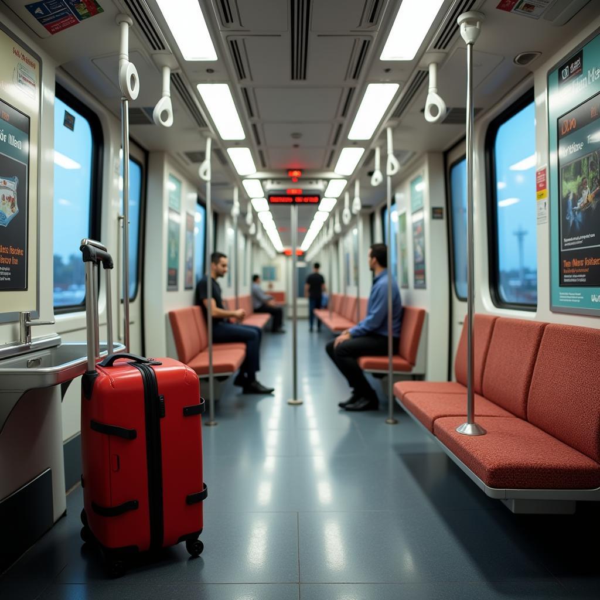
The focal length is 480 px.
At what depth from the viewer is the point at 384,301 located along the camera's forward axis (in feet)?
16.8

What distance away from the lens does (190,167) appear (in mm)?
6074

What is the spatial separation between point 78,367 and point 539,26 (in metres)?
3.04

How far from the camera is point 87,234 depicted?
13.4 ft

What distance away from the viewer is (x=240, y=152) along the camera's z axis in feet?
17.8

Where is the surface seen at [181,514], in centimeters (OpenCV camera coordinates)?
(-53, 96, 216)

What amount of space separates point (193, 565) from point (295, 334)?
320 centimetres

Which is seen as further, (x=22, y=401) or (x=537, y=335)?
(x=537, y=335)

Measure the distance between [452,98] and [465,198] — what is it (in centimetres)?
165

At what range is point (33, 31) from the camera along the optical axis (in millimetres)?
2707

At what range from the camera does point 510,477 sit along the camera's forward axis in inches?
78.7

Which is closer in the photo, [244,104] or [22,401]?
[22,401]

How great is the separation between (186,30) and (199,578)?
286 cm

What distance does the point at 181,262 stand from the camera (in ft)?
19.8

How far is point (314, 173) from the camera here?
18.6 ft

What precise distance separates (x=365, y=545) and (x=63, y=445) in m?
1.96

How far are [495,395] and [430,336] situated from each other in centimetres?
192

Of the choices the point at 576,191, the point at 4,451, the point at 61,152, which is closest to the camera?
the point at 4,451

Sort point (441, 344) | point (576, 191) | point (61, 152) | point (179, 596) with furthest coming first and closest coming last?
point (441, 344) > point (61, 152) > point (576, 191) > point (179, 596)

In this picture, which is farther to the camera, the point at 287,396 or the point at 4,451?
the point at 287,396

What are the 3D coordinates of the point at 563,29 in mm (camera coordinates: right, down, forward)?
(1489, -1532, 2732)

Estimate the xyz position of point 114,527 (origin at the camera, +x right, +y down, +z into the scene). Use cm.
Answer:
(-78, 95, 202)

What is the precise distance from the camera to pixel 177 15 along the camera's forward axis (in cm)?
267
